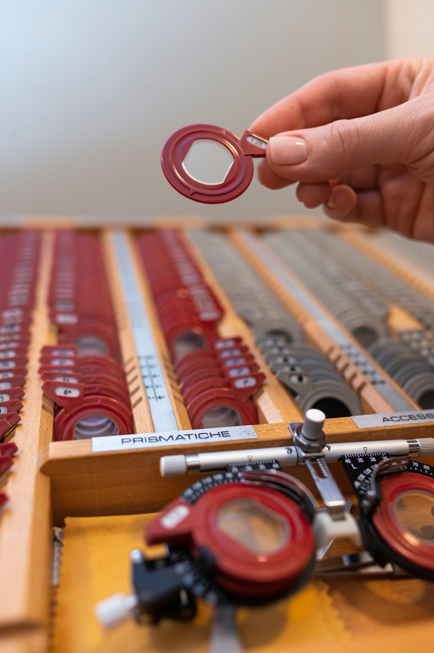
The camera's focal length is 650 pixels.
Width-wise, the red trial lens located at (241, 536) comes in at 39mm.
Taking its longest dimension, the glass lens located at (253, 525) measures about 23mm.
